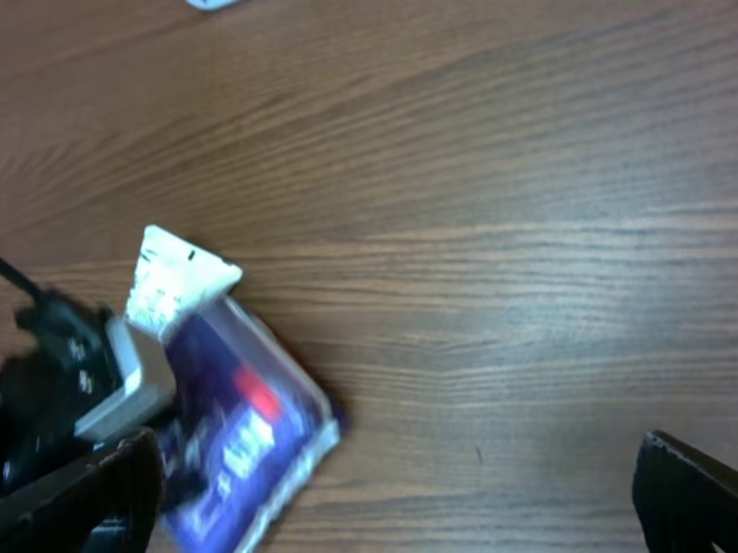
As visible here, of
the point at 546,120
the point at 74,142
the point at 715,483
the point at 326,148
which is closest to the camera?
the point at 715,483

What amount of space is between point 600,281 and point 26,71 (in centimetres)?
59.0

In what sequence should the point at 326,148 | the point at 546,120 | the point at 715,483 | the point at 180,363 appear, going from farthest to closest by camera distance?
the point at 326,148 → the point at 180,363 → the point at 546,120 → the point at 715,483

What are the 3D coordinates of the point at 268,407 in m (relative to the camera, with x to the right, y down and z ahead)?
(-0.059, 0.078, 0.298)

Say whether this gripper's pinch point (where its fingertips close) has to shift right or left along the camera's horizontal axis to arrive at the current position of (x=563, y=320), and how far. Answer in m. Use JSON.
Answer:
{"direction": "right", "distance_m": 0.110}

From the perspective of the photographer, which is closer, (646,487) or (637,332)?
(646,487)

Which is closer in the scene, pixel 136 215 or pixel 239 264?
pixel 239 264

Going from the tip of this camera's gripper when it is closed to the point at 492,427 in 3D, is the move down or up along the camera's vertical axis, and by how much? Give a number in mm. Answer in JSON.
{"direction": "down", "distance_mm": 58}

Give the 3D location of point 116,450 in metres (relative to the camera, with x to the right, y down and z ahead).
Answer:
(-0.041, 0.029, 0.084)

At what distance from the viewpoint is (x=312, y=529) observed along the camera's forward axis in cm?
34.1

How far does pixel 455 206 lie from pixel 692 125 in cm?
14.3

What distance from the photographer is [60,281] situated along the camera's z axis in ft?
1.550

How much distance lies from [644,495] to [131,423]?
243 mm

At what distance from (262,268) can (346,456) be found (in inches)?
5.93

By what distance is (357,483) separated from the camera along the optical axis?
0.332m

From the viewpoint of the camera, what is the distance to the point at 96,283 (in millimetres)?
453

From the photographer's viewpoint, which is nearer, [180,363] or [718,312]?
[718,312]

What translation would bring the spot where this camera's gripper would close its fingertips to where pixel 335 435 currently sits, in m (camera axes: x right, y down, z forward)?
(-0.027, 0.073, 0.242)

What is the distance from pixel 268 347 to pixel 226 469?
0.076 m

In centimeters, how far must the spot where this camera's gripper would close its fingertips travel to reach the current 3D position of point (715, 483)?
5.2

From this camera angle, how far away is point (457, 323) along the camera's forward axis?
0.315m

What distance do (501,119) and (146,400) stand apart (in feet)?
0.861

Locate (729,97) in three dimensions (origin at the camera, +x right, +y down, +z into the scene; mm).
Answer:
(201, -100, 265)

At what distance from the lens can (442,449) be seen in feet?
1.019

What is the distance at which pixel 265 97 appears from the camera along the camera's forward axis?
399 mm

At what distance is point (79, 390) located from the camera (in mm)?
238

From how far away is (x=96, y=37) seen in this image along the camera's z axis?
49.3cm
